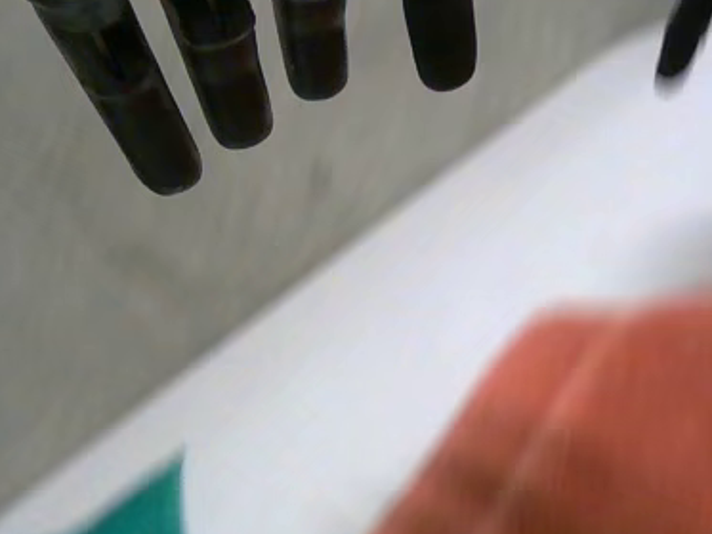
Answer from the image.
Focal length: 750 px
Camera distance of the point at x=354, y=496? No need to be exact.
14 inches.

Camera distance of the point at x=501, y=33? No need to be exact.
33 inches.

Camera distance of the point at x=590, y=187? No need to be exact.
21 inches.

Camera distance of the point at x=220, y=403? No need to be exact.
23 inches.

